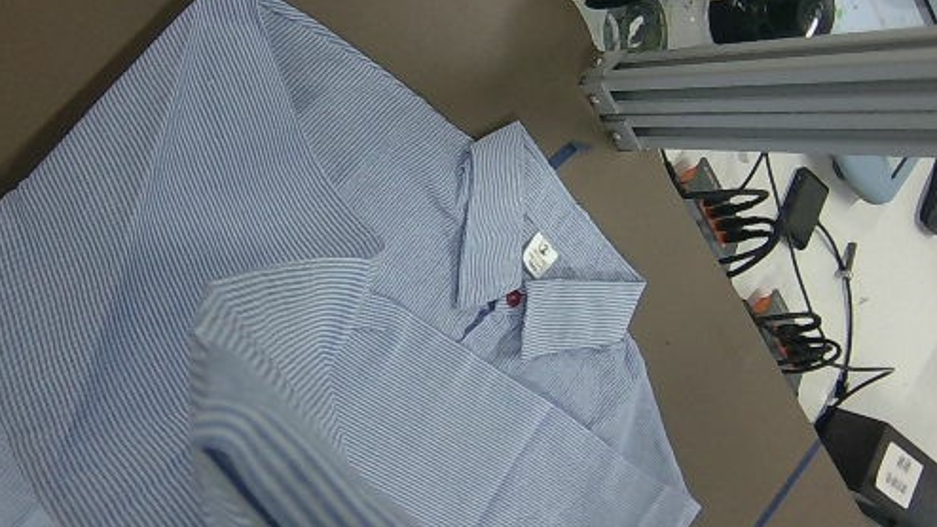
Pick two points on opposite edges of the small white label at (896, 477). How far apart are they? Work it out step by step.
Real size ≈ 5.1 cm
Opposite edges: (889, 497), (907, 453)
Size in the image = √((907 - 889)² + (497 - 453)²) = 48 px
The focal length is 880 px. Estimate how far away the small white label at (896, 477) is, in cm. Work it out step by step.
Depth = focal length · real size / size in the image = 880 · 5.1 / 48 = 93.5 cm
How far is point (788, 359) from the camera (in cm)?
84.8
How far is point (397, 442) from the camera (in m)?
0.56
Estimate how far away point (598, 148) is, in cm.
62.7
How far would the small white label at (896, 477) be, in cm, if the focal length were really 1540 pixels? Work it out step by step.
Depth = focal length · real size / size in the image = 1540 · 5.1 / 48 = 163.6 cm
